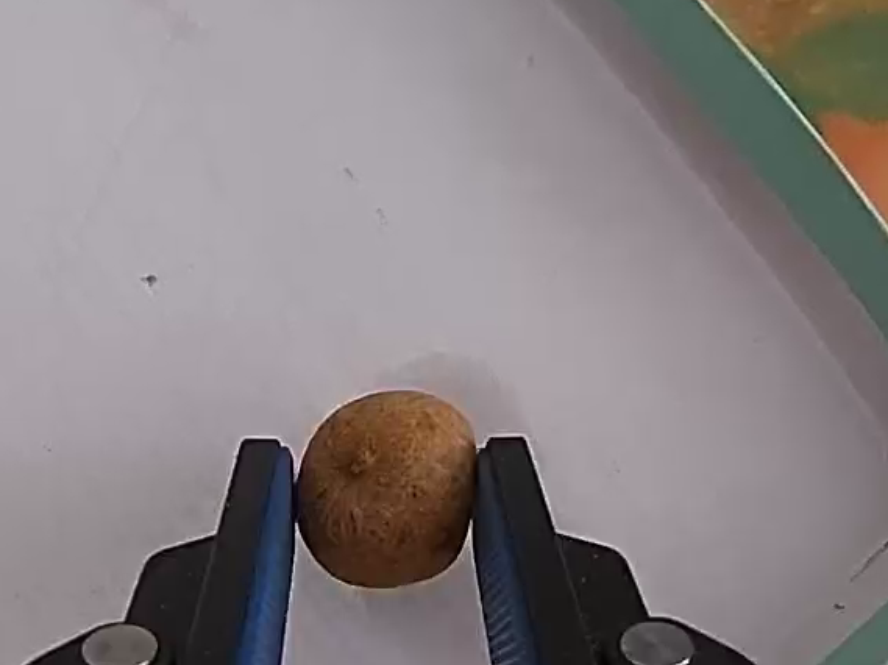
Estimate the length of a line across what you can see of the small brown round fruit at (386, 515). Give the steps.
Real size ~ 2.6 cm
Endpoints: (386, 392), (386, 589)
Size in pixels = 589 - 392 = 197 px
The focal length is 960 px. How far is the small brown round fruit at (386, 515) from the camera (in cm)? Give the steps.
Depth = focal length * real size / size in pixels = 960 * 2.6 / 197 = 12.7 cm
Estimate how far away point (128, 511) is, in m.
0.147
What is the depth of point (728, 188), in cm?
15.2
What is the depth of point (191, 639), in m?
0.080
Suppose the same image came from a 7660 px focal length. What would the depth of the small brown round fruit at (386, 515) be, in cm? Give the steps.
Depth = focal length * real size / size in pixels = 7660 * 2.6 / 197 = 101.1 cm
